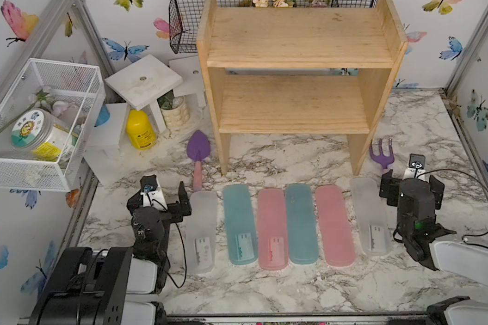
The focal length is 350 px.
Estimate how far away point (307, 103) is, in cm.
91.4
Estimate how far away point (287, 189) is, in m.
0.979
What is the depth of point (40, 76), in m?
0.786
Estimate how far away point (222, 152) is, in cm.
93.3
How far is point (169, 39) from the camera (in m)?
0.905
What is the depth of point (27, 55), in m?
0.763
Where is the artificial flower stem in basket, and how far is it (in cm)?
(55, 107), 76.6 cm
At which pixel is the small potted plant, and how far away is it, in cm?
(174, 109), 106.5 cm
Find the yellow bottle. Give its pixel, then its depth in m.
(140, 130), 0.994 m
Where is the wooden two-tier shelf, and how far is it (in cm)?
(235, 44), 73.0 cm
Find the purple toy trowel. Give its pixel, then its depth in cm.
(198, 145), 109.4 cm
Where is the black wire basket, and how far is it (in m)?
(183, 11), 0.988 m
